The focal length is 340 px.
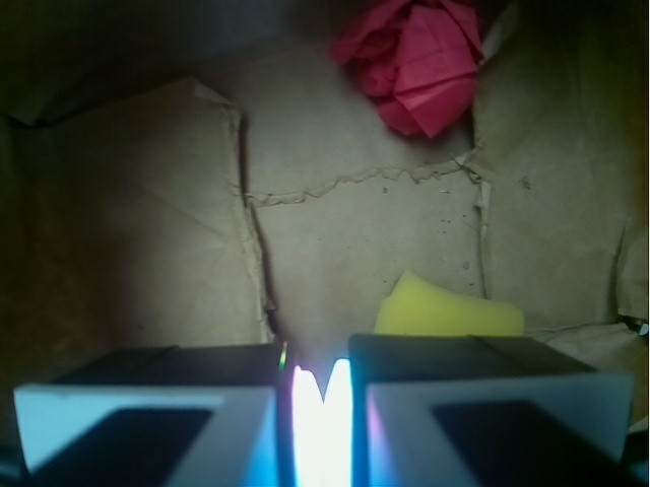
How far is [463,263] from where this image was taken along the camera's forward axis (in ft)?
0.51

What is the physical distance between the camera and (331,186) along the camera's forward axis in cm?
15.7

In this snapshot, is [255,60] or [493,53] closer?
[493,53]

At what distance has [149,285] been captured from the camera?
16.7 centimetres

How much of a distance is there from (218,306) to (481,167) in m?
0.14

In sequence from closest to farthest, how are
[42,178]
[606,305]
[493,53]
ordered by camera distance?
[493,53] < [606,305] < [42,178]

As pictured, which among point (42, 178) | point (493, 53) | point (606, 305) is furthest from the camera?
point (42, 178)

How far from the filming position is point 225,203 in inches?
6.23

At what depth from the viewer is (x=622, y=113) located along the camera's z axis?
0.417ft

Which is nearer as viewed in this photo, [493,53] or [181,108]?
[493,53]

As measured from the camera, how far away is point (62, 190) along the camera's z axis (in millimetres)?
166

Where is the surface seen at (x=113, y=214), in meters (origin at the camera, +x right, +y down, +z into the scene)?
(-0.099, -0.016, 0.166)

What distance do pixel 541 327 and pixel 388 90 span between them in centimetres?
12.7

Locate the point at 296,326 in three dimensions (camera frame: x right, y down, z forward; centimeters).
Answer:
(-0.7, 3.8, 16.3)

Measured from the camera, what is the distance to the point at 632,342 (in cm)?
12.8

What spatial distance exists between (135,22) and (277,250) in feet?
0.39

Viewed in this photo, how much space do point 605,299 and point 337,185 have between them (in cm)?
13.5

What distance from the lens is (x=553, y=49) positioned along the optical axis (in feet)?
0.43

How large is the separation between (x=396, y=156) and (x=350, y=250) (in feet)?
0.16

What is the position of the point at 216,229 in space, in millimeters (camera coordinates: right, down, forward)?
(-44, -8, 161)

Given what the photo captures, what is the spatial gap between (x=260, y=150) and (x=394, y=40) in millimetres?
74

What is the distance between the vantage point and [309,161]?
157mm
